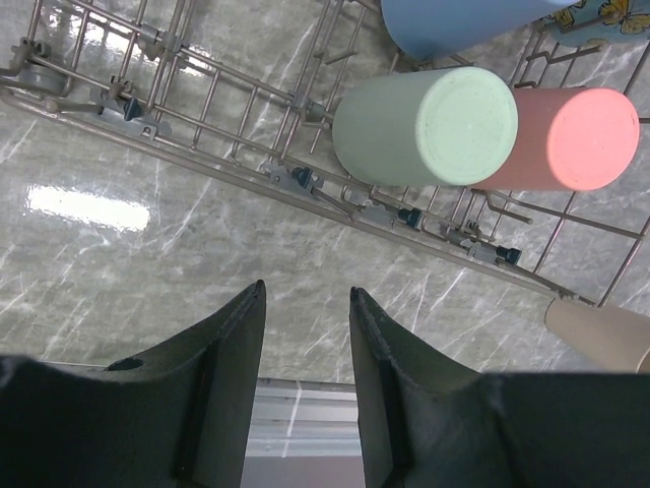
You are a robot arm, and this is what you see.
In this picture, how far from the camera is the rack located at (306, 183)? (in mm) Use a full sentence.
Measured from the camera, the rack located at (306, 183) is 245mm away.
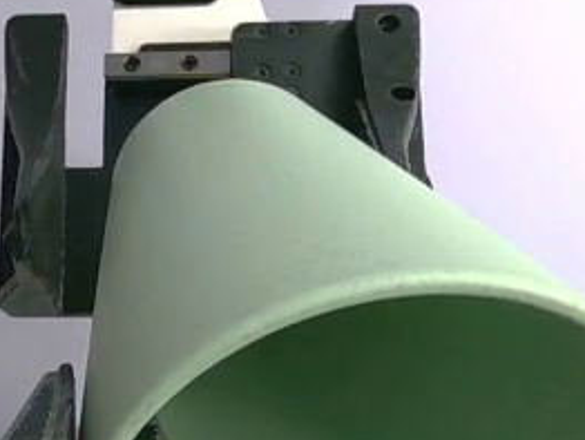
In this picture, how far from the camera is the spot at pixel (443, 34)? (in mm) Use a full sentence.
Measured from the camera, the spot at pixel (443, 34) is 776mm away.
